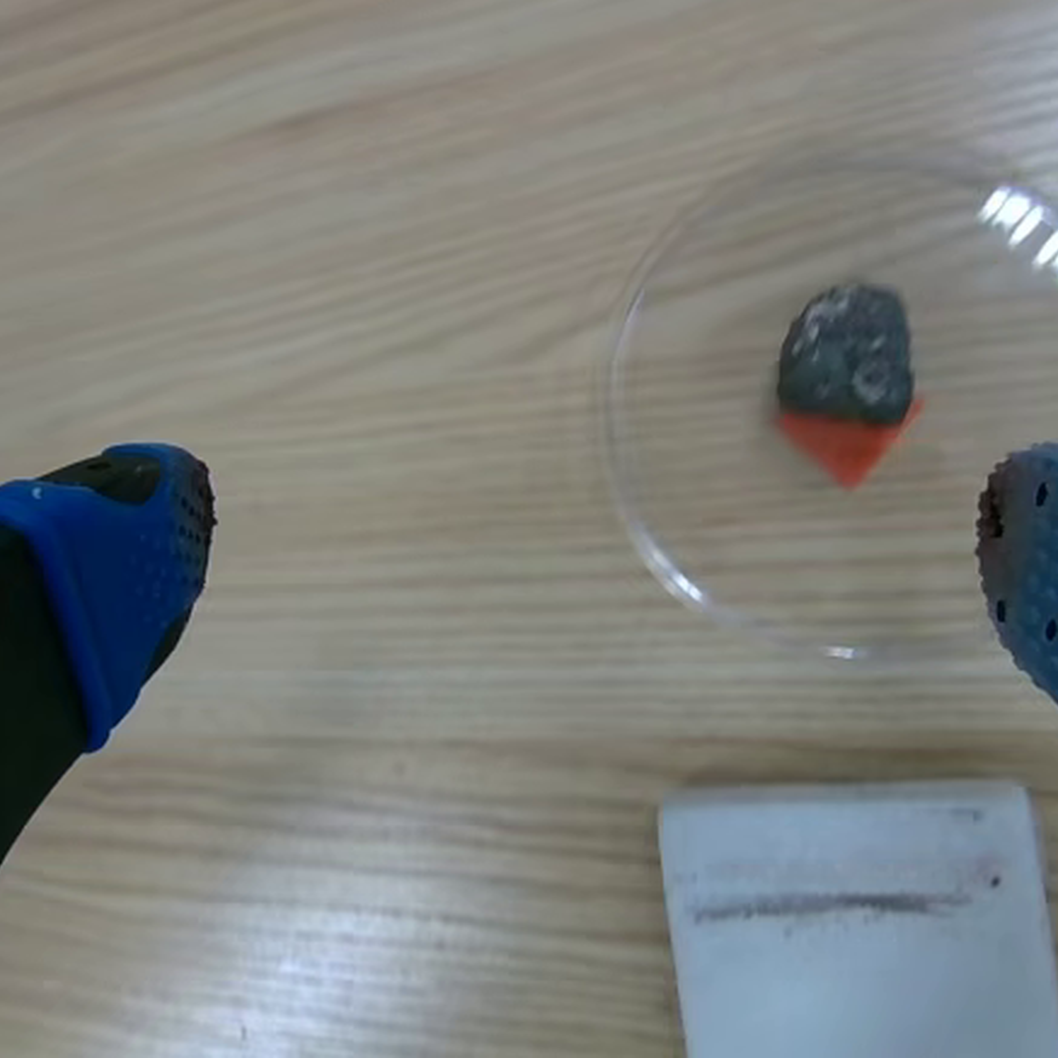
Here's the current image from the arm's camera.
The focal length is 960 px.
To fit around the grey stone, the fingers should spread 0.8 inches.
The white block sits 6.2 inches from the camera.
